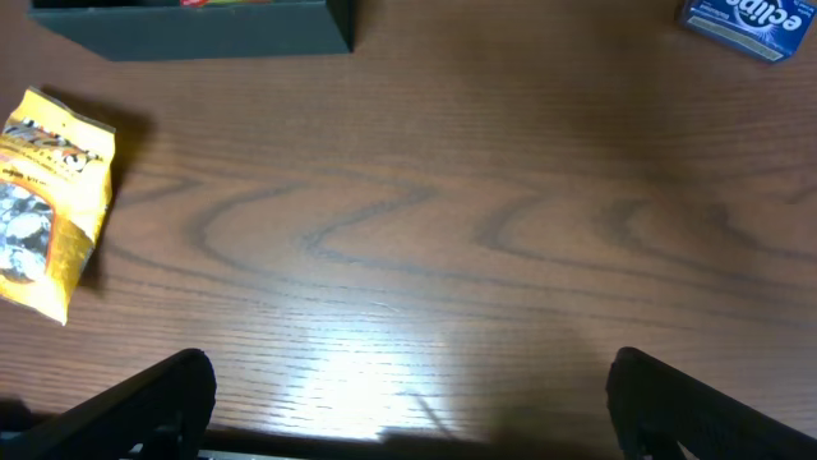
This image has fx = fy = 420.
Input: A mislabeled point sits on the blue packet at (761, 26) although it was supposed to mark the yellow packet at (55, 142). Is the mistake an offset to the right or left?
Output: right
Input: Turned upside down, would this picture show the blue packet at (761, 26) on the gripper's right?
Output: no
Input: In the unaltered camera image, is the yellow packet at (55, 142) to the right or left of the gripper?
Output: left
